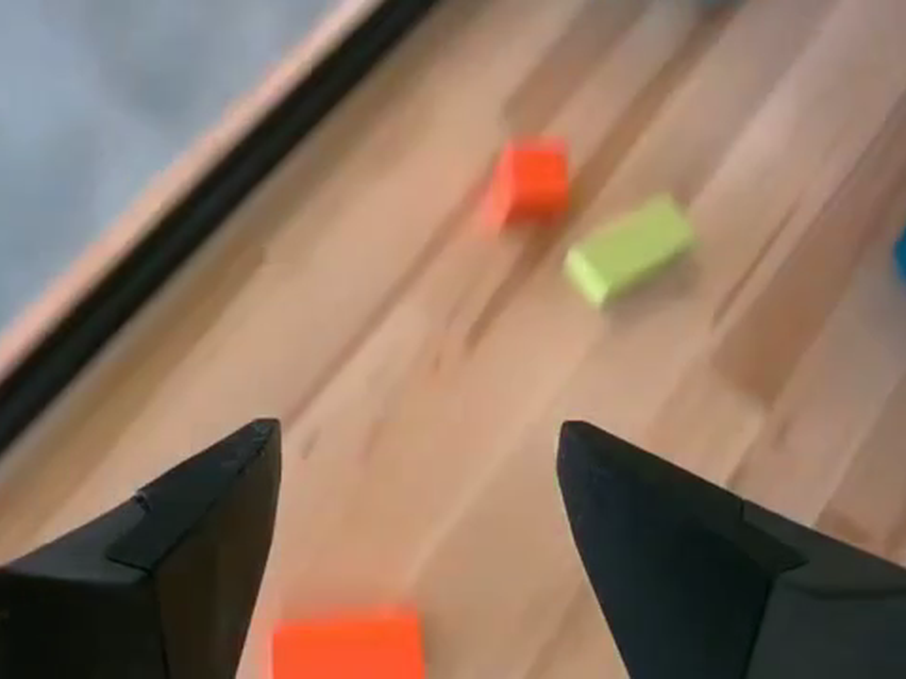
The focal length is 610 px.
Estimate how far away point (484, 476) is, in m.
0.289
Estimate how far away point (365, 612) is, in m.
0.273
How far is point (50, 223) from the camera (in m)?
1.194
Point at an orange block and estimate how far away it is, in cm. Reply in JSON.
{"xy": [342, 644], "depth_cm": 24.7}
